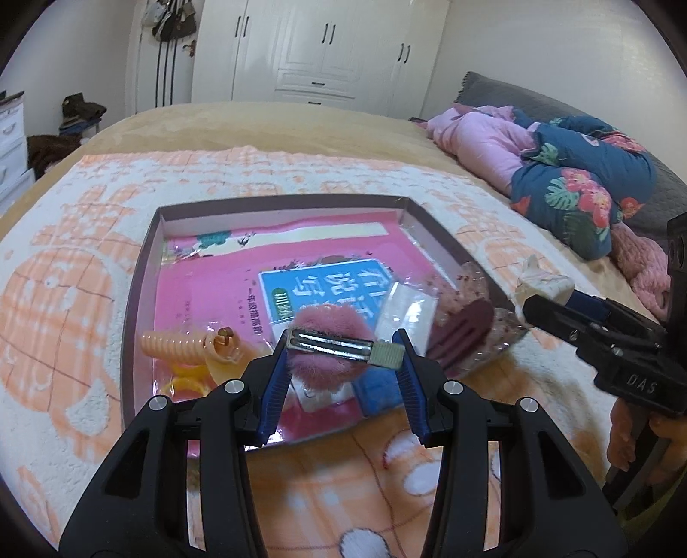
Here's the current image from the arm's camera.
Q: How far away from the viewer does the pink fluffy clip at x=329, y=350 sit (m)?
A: approx. 0.098 meters
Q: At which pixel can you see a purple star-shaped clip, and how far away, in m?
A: purple star-shaped clip not visible
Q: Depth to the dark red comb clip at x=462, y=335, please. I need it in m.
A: approx. 0.181 meters
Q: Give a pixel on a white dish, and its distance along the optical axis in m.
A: not found
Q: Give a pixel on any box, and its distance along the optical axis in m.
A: x=142, y=258, 0.163 meters
